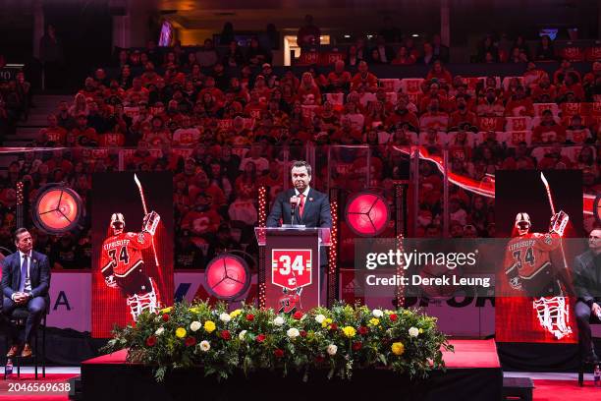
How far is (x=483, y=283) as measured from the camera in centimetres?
1195

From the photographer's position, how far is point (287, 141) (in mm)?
14133

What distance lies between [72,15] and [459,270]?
14492mm

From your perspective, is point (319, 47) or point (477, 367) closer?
point (477, 367)

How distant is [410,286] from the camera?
11.9 meters

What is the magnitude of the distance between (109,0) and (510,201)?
37.8ft

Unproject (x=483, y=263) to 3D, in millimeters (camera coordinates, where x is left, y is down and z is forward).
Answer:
(-2006, 694, 11852)

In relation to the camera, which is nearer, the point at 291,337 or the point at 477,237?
the point at 291,337

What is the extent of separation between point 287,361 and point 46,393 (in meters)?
3.42

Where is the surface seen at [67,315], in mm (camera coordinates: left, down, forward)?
(2688, 1330, 12469)

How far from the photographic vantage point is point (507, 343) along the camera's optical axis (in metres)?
11.7

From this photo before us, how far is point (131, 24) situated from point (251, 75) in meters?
5.18

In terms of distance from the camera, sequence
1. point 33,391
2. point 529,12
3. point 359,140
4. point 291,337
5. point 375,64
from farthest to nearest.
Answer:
1. point 529,12
2. point 375,64
3. point 359,140
4. point 33,391
5. point 291,337

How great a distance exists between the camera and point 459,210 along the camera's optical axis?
11.9m

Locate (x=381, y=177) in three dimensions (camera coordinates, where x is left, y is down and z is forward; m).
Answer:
(-0.88, -0.25, 11.80)

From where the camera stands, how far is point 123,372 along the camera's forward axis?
768cm

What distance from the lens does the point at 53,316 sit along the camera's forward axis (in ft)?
41.0

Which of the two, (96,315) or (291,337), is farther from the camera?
(96,315)

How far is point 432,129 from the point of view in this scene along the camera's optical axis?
602 inches

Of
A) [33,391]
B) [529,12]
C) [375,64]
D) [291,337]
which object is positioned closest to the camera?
[291,337]

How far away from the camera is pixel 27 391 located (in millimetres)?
10102

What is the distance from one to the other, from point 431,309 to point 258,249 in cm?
209

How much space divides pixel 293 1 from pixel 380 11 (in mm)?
2093
